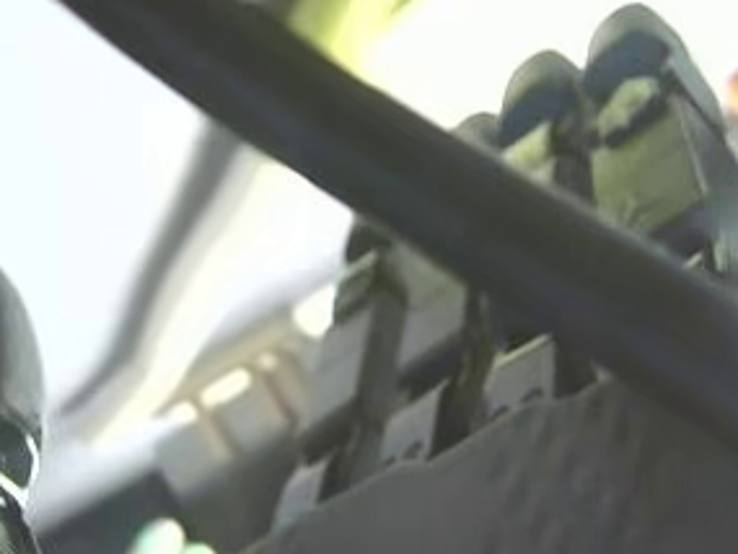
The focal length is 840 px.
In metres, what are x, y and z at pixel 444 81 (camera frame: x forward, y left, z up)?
(0.259, -0.023, 0.060)

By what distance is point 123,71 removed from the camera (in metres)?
0.183

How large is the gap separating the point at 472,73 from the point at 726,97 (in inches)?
8.75

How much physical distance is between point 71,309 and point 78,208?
0.264ft

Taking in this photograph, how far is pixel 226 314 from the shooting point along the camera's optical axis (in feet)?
1.308

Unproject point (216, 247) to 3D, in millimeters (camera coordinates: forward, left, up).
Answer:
(269, 49, 10)

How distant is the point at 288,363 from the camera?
0.461 meters

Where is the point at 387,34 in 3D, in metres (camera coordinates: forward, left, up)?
(0.178, -0.004, 0.051)

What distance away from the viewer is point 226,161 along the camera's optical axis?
0.246 metres

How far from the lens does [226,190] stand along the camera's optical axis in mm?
253

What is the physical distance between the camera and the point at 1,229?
8.76 inches

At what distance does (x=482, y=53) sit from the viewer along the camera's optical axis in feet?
0.835

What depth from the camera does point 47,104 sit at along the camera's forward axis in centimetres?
18.2

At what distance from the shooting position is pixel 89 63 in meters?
0.175
